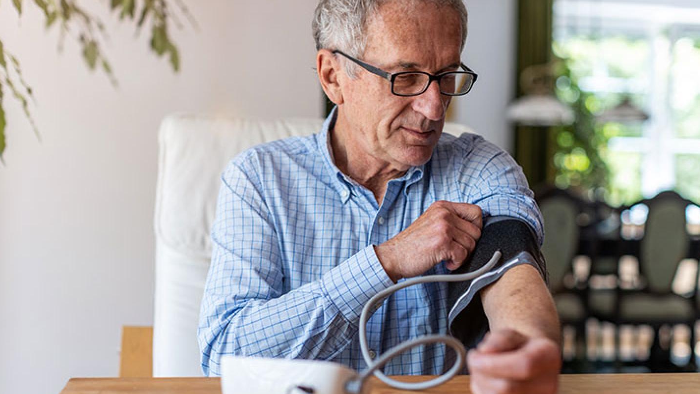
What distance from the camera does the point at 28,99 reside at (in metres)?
2.06

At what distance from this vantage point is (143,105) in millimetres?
2100

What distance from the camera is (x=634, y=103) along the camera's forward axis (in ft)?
19.3

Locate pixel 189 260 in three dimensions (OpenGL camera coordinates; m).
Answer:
(-0.31, -0.12, -1.54)

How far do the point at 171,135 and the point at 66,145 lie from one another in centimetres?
61

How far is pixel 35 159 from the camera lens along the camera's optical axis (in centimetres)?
203

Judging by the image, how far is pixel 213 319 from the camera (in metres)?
1.12

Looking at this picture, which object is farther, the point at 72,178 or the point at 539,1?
the point at 539,1

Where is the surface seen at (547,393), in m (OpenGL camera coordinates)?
(0.17, -0.17, -0.68)

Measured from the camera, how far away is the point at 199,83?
2.15 metres

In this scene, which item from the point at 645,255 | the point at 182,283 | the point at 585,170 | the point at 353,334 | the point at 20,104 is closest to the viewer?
the point at 353,334

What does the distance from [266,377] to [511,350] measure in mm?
215

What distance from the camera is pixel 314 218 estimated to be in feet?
4.12

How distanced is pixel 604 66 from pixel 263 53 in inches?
180

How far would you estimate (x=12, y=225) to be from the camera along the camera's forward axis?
80.2 inches

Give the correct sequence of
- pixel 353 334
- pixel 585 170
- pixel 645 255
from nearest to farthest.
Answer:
pixel 353 334, pixel 645 255, pixel 585 170

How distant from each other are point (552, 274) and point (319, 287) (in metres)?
2.65

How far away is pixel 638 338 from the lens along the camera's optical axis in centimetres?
463

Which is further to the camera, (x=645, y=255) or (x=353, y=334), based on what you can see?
(x=645, y=255)

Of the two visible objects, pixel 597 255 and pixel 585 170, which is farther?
pixel 585 170

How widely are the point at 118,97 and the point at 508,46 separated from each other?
430 centimetres

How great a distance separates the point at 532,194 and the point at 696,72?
5671 mm

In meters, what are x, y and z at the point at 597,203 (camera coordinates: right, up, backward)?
(1.07, -0.03, -3.41)
